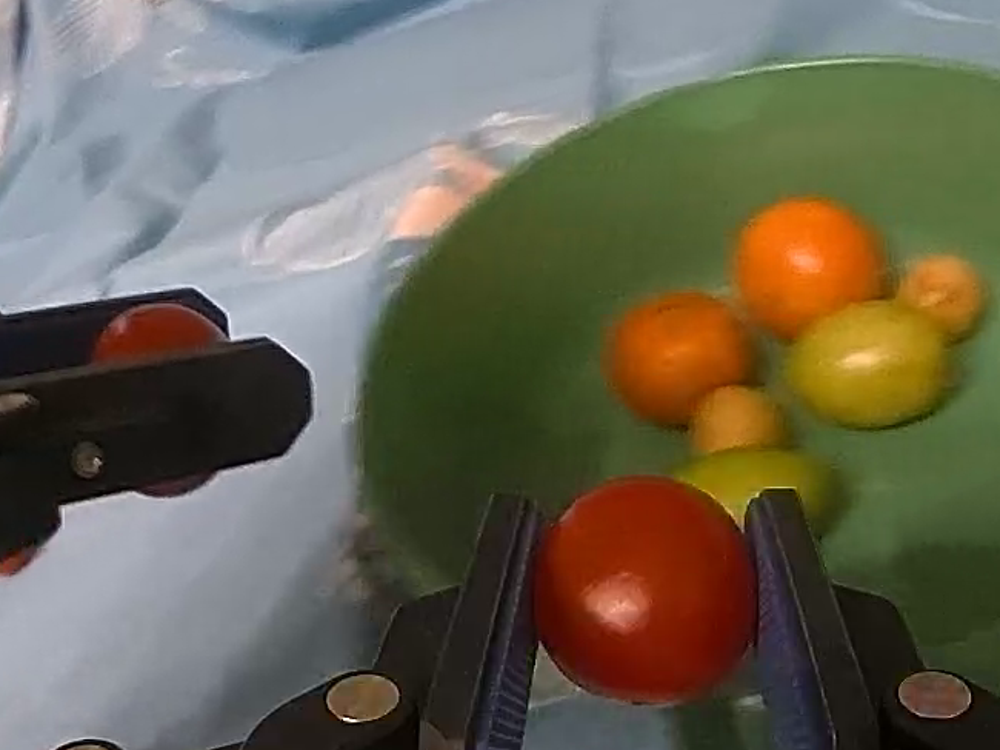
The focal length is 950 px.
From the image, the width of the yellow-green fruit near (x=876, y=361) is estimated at 4.4 centimeters.
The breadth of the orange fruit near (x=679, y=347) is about 4.2 centimeters.
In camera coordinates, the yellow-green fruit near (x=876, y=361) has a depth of 25.3 centimeters.
